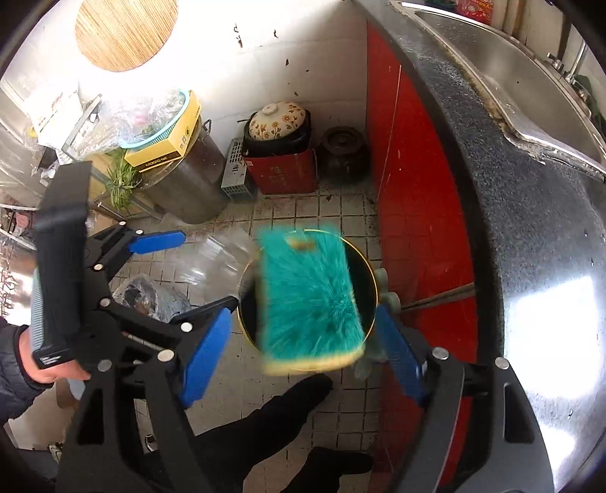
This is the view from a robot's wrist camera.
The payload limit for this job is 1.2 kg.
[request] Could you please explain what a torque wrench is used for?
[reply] A torque wrench is used to tighten a bolt or nut to a specific torque.
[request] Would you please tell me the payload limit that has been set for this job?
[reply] 1.2 kg
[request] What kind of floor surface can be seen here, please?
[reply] A tiled floor
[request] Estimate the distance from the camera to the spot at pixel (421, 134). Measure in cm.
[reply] 28.9
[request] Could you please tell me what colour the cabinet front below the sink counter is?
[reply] Red
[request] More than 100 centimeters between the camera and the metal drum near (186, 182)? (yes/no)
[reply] no
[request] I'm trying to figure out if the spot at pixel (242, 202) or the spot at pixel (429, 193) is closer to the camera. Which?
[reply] spot at pixel (429, 193)
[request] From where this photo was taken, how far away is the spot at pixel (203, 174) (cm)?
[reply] 85.1
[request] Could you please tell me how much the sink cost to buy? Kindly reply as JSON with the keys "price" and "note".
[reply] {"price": null, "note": "The photo does not show what the sink cost, so I can't tell."}
